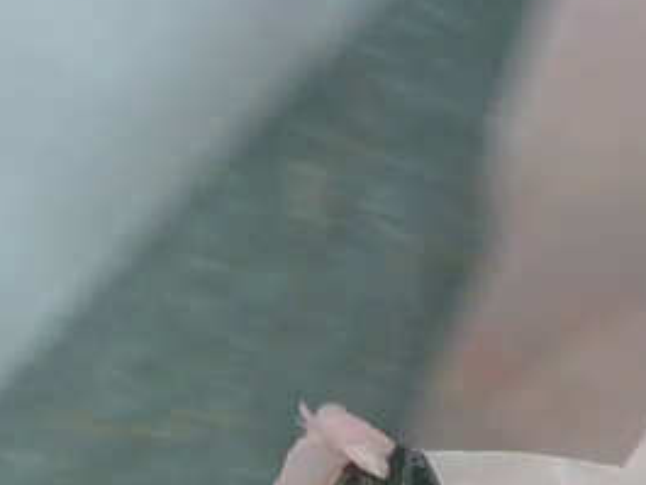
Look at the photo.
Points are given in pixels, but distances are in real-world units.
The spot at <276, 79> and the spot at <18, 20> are 17.4 centimeters apart.
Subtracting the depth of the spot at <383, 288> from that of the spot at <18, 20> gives -9.8 centimeters.
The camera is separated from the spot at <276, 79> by 53.2 centimeters.
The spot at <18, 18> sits 38.2 centimeters from the camera.
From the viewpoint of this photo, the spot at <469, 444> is 44.1 centimeters away.
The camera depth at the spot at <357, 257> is 49.0 centimeters.
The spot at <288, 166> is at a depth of 51.7 centimeters.
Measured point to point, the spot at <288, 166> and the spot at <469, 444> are 17.7 centimeters apart.
